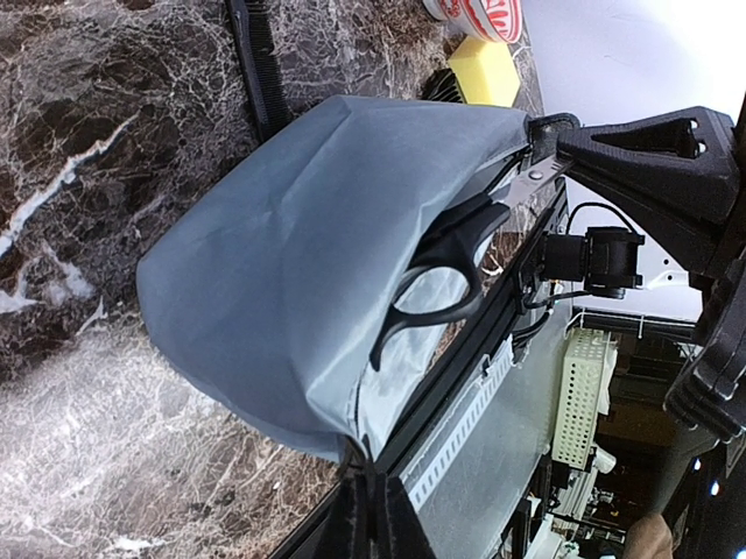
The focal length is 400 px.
If a tape measure were stretched from the grey pouch to the scissors, which way would it unroll in the image, left or right? right
Suppose the scissors is to be moved into the grey pouch's column of the photo. Is the needed shift toward the right? no
